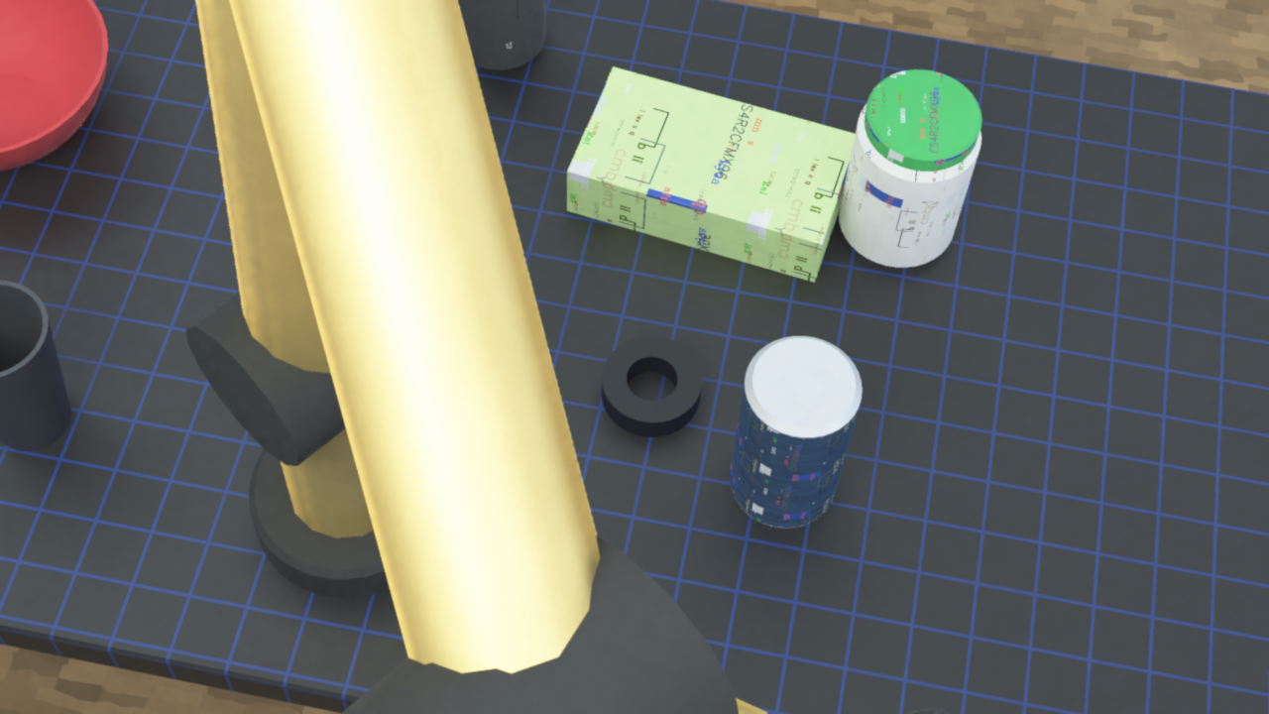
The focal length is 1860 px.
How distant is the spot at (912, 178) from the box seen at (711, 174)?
5.4 inches

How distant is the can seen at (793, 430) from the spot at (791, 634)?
5.5 inches

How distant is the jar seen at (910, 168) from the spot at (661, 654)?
24.5 inches

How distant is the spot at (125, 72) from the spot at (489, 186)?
31.7 inches

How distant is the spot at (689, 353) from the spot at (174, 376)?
12.8 inches

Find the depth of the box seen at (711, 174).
47.7 inches

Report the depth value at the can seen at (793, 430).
40.5 inches

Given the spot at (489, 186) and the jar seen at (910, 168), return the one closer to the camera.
The spot at (489, 186)

